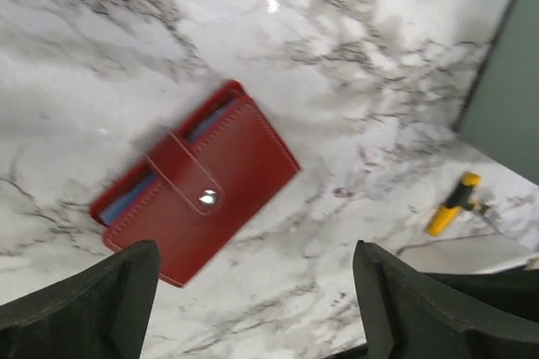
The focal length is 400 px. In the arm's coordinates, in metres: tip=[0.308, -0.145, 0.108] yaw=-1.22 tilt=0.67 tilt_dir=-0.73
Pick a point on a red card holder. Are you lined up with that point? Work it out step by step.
Red card holder: at (214, 181)
Spot straight below the gripper: (180, 177)
Offset right in the image ≈ 0.017 m
Offset up in the image ≈ -0.007 m
Image right, in the arm's axes = (cos(yaw), sin(yaw)) = (cos(-1.22), sin(-1.22)) = (0.344, -0.939)
Image up, in the arm's axes = (-sin(yaw), cos(yaw)) = (0.939, 0.344)
Move = offset right × image right + offset up × image up = 0.017 × (0.344, -0.939) + (-0.007) × (0.939, 0.344) = (-0.001, -0.018) m
New position = tip + move = (0.308, -0.145) + (-0.001, -0.018) = (0.307, -0.163) m
Distance to move = √((-0.001)² + (-0.018)²) = 0.018 m
Lined up (within 0.02 m)? 0.018 < 0.02, so yes
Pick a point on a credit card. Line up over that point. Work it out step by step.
Credit card: at (122, 205)
Spot straight below the gripper: (180, 177)
Offset right in the image ≈ -0.028 m
Offset up in the image ≈ -0.012 m
Image right, in the arm's axes = (cos(yaw), sin(yaw)) = (cos(-1.22), sin(-1.22)) = (0.344, -0.939)
Image up, in the arm's axes = (-sin(yaw), cos(yaw)) = (0.939, 0.344)
Move = offset right × image right + offset up × image up = -0.028 × (0.344, -0.939) + (-0.012) × (0.939, 0.344) = (-0.021, 0.022) m
New position = tip + move = (0.308, -0.145) + (-0.021, 0.022) = (0.287, -0.123) m
Distance to move = √((-0.021)² + 0.022²) = 0.030 m
Lined up already (within 0.02 m)? 0.030 ≥ 0.02, so no
